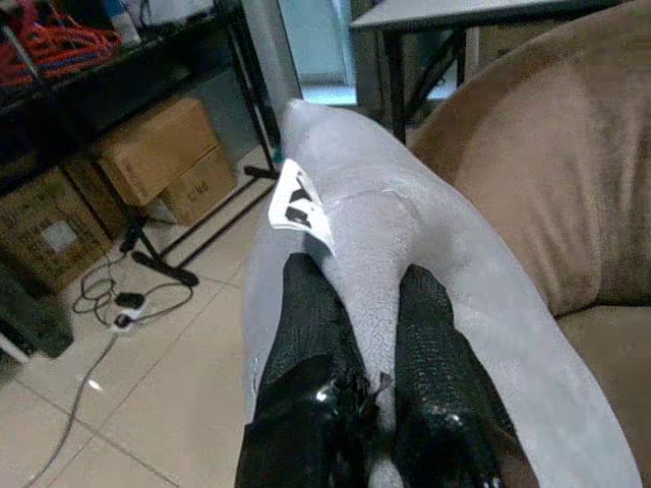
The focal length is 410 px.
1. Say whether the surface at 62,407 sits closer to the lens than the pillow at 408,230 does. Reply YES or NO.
NO
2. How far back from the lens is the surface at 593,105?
Looks like 48.9 cm.
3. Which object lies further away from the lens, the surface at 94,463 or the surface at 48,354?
Looks like the surface at 48,354.
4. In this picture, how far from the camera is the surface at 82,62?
106.4 cm or so.
